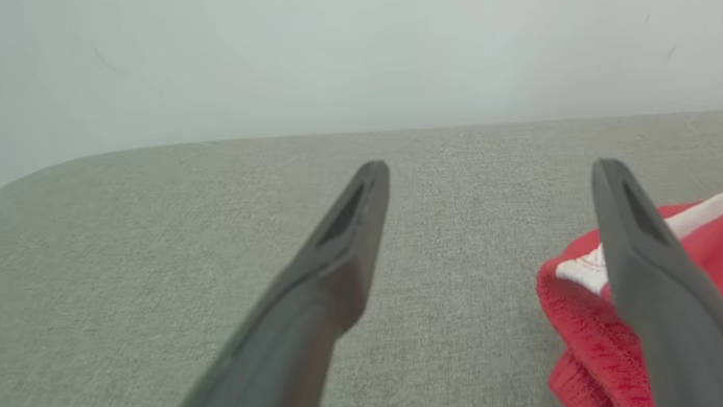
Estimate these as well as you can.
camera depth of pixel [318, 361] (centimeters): 8.1
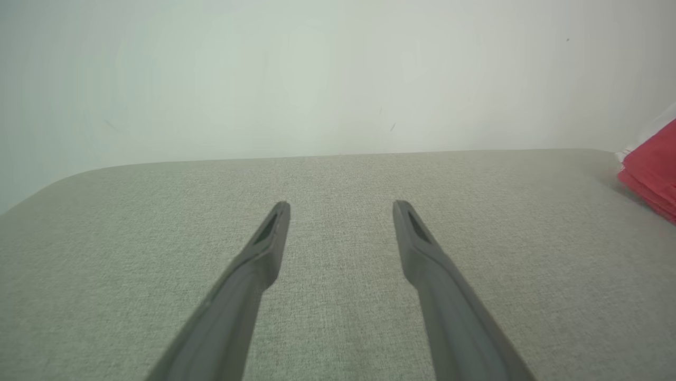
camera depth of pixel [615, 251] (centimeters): 24.2
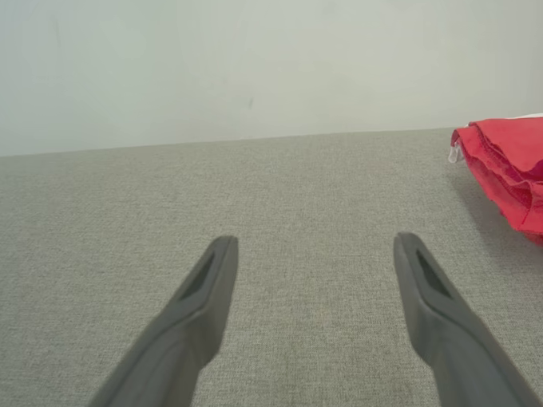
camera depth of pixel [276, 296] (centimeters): 24.5
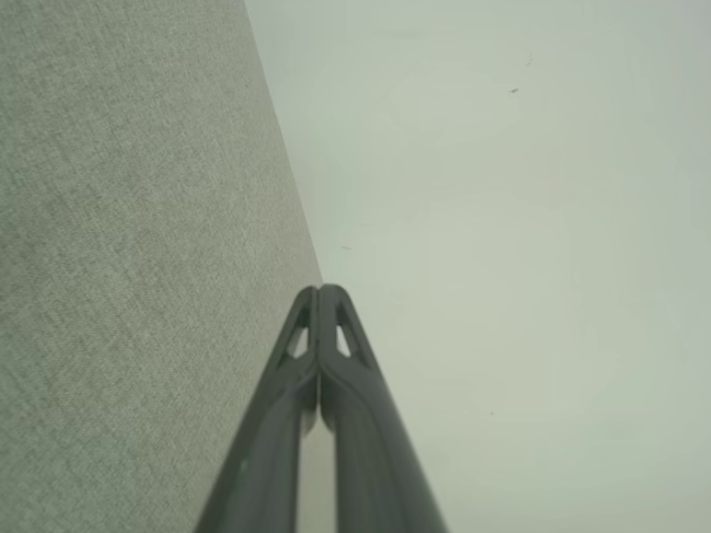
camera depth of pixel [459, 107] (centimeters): 49.6
